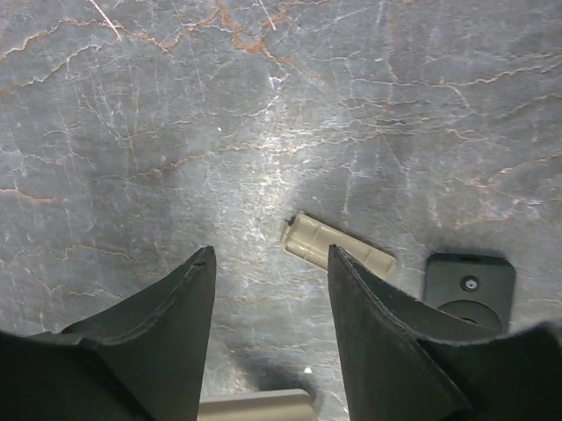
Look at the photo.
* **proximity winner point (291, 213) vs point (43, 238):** point (291, 213)
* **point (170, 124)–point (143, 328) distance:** 16.0cm
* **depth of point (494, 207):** 17.6cm
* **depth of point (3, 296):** 28.4cm
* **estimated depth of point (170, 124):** 21.1cm
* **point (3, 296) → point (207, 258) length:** 24.8cm
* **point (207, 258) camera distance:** 13.0cm
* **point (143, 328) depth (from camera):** 7.2cm
